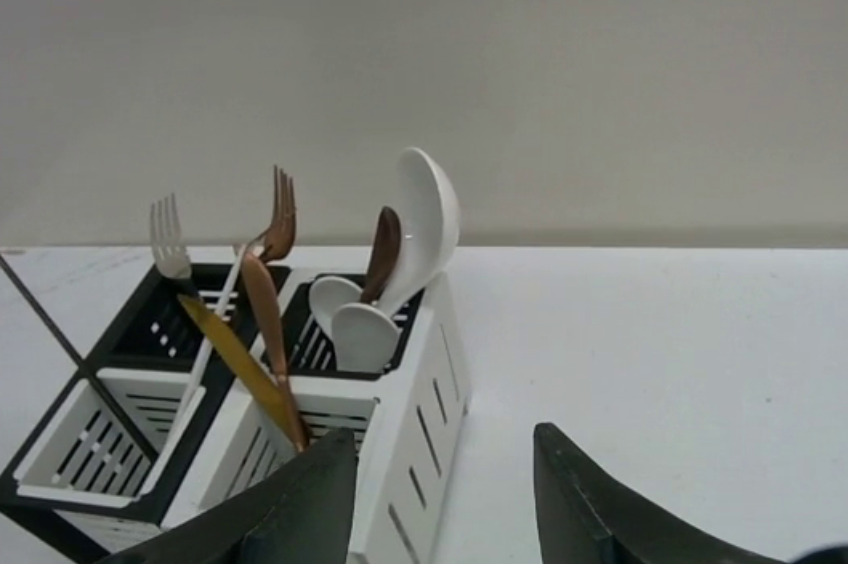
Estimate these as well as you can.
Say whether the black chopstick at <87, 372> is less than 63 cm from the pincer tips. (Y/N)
Y
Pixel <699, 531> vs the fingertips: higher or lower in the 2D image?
lower
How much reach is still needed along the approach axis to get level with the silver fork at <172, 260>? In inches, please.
9.7
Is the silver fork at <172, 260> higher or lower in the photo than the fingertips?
higher
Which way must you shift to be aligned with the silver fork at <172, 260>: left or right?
left
